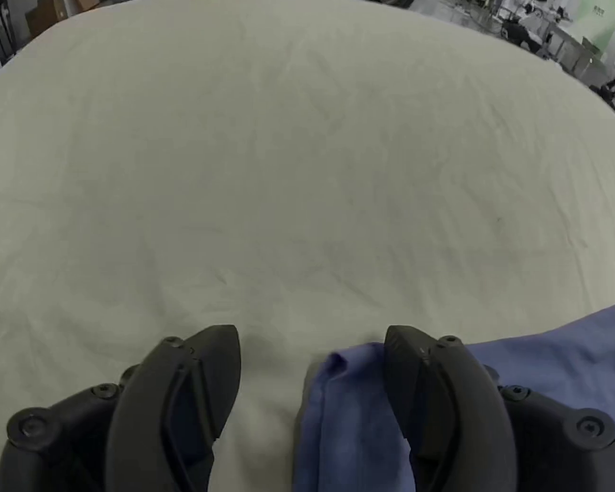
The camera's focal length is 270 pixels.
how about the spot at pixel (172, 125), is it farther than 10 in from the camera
no
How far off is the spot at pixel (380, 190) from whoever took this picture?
15.4 cm
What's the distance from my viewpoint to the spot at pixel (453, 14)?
281.2 cm
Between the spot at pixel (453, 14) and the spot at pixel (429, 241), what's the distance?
510.9 cm
